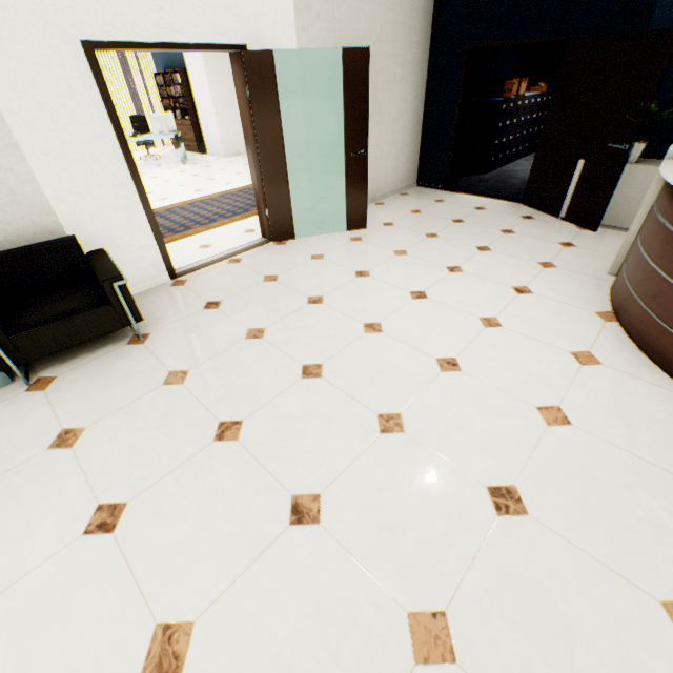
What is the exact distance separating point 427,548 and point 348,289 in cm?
253

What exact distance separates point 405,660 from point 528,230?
500cm

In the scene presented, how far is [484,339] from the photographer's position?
2.85 meters

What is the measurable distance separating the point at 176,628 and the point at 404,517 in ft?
3.63

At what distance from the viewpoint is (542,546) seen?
5.24ft

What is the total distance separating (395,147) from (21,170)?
17.1ft

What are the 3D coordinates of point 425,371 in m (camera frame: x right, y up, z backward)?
(0.68, -0.27, -2.57)

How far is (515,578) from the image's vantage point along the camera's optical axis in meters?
1.50

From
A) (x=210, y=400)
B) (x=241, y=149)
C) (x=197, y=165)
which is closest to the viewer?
(x=210, y=400)

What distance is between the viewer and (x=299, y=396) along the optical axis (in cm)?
241

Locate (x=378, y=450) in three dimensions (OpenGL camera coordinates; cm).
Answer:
(25, -69, -204)

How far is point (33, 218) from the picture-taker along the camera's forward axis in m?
2.89

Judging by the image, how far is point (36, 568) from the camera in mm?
1610

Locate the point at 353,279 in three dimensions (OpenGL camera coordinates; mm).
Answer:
(196, 646, -3793)

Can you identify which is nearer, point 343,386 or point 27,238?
point 343,386

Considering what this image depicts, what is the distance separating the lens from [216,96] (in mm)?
9523

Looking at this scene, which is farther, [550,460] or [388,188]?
[388,188]

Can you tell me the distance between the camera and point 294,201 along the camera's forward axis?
4812 millimetres

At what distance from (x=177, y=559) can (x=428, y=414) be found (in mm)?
1609

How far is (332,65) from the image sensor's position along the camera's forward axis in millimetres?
4391

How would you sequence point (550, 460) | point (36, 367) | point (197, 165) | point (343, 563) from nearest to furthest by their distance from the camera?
1. point (343, 563)
2. point (550, 460)
3. point (36, 367)
4. point (197, 165)

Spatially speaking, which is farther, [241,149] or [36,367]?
[241,149]

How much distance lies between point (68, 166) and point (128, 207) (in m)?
0.54
